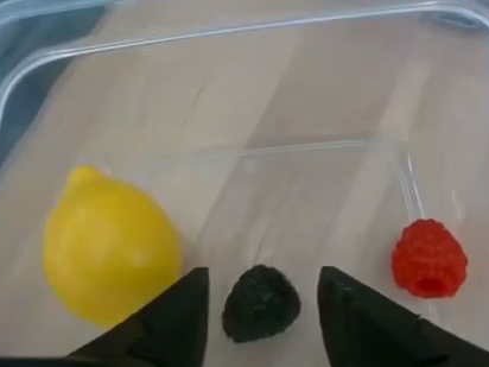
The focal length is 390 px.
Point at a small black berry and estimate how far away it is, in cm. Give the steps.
Location: (260, 302)
Opposite edges: (229, 337), (286, 279)
Span in the image = √((286 - 229)² + (337 - 279)²) = 81 px
Physical span ≈ 2.8 cm
Depth = focal length × physical span / span in the image = 390 × 2.8 / 81 = 13.5 cm
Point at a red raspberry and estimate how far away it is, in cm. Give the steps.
Location: (430, 258)
Opposite edges: (412, 294), (447, 230)
Span in the image = √((447 - 412)² + (294 - 230)²) = 73 px
Physical span ≈ 2.5 cm
Depth = focal length × physical span / span in the image = 390 × 2.5 / 73 = 13.4 cm
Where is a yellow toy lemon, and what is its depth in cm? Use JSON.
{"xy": [110, 248], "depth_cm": 11.1}
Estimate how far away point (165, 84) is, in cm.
17.4
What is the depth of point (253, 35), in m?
0.178
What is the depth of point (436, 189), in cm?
15.0
